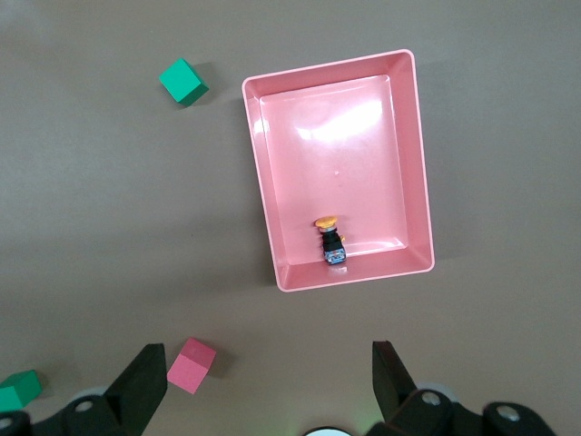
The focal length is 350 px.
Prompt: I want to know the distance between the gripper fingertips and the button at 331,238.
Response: roughly 44.6 centimetres

